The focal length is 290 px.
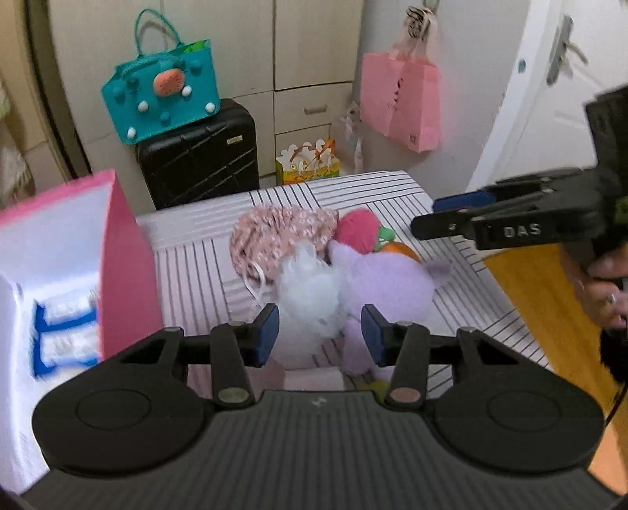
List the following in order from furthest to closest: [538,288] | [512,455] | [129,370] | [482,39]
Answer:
[538,288] → [482,39] → [129,370] → [512,455]

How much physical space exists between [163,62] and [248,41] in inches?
13.82

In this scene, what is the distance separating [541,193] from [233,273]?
0.264 m

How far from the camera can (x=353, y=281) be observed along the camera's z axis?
0.223m

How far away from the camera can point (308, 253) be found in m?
0.214

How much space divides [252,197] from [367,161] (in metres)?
0.930

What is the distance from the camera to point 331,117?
1.169m

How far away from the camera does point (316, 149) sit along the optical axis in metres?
1.182

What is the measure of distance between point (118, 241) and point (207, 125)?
26.13 inches

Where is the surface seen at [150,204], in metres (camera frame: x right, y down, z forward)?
(-0.648, -0.148, 1.005)

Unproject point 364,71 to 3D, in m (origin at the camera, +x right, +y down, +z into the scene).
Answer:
(0.160, -0.578, 0.861)

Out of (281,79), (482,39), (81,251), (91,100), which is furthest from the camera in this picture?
(281,79)

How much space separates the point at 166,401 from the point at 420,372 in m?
0.063

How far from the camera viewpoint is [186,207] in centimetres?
32.5

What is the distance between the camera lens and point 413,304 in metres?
0.213

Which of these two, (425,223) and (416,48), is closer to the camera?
(425,223)

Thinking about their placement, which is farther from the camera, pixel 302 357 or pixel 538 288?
pixel 538 288

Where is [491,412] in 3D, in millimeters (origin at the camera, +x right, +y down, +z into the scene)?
(39, 38, 49)

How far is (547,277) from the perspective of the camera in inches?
44.10

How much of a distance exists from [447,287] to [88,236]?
358 mm

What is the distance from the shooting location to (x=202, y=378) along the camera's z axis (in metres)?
0.202

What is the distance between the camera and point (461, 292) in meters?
0.275
